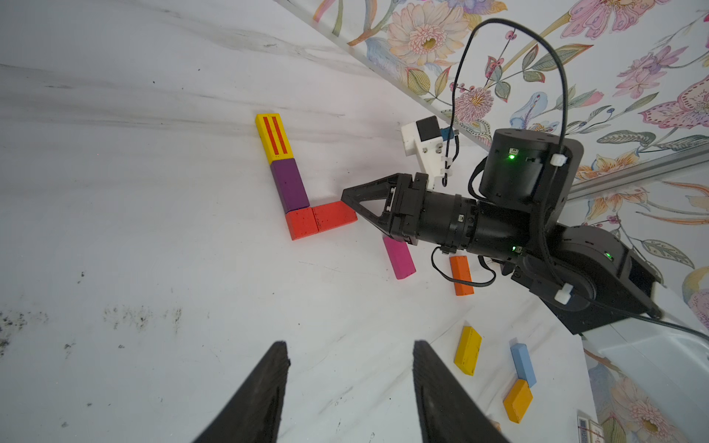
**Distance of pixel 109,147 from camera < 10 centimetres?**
Nope.

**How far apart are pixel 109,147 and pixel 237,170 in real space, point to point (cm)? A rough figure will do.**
11 centimetres.

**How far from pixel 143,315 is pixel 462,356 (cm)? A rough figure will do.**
39 centimetres.

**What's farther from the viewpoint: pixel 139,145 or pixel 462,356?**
Pixel 462,356.

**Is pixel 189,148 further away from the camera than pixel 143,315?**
Yep.

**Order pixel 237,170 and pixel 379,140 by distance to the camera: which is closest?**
Pixel 237,170.

